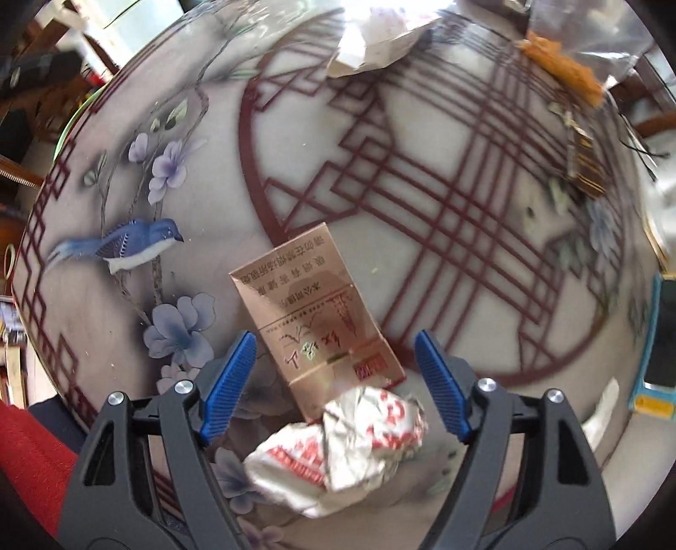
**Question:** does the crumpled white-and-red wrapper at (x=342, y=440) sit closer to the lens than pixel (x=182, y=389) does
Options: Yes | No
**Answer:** No

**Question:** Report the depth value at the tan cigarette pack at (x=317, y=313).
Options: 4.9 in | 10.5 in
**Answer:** 4.9 in

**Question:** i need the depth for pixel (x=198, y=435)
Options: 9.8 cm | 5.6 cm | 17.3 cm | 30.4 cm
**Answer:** 5.6 cm

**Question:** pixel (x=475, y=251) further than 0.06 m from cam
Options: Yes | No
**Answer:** Yes

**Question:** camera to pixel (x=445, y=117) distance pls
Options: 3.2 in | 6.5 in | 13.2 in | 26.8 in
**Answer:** 6.5 in

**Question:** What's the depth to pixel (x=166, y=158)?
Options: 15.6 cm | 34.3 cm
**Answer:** 15.6 cm

